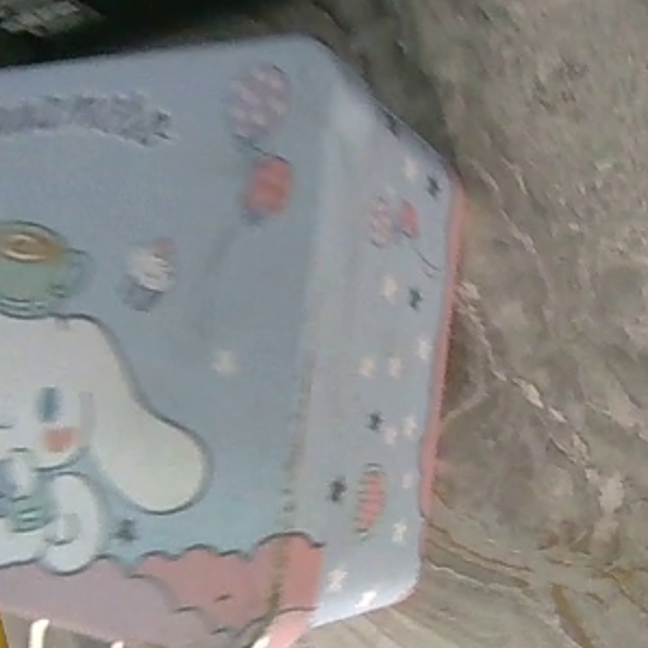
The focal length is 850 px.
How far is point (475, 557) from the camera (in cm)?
22.0
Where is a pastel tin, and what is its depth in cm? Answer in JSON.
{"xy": [109, 377], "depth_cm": 18.5}
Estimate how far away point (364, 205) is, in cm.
18.4
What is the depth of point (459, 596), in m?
0.220
